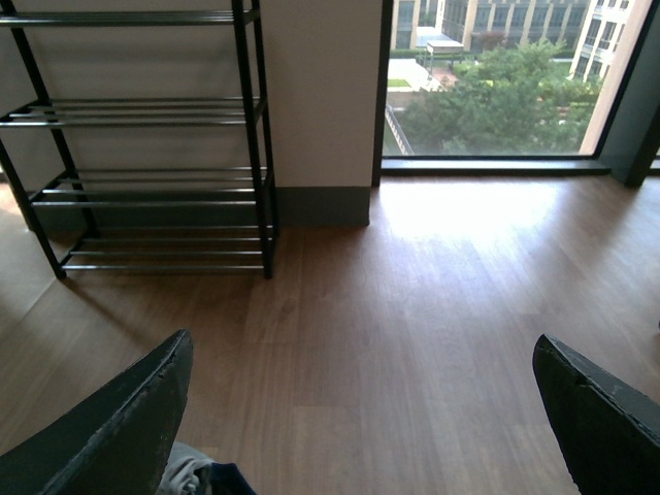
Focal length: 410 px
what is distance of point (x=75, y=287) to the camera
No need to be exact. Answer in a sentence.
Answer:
Along the camera's viewing axis, point (x=75, y=287) is 0.91 meters out.
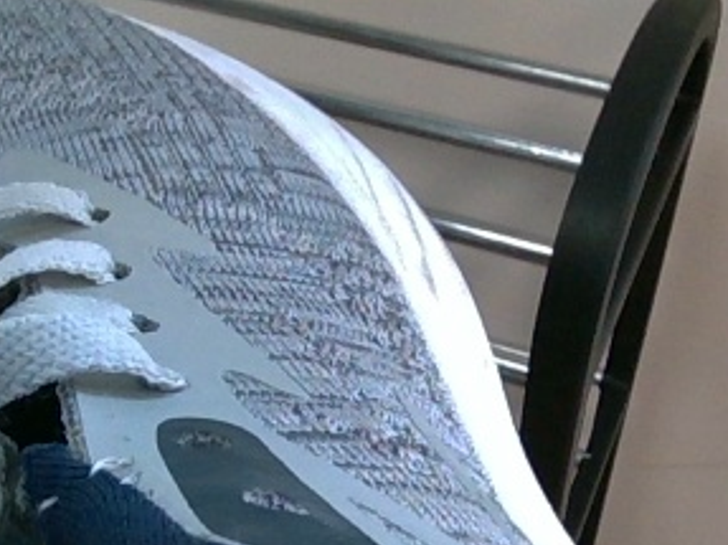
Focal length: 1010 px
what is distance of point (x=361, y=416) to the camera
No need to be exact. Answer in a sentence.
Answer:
Along the camera's viewing axis, point (x=361, y=416) is 0.11 meters out.
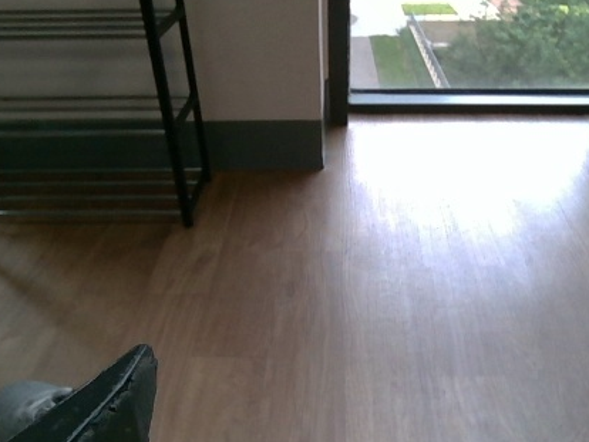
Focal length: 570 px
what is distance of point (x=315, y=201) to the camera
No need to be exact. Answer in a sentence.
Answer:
Along the camera's viewing axis, point (x=315, y=201) is 1.17 meters out.
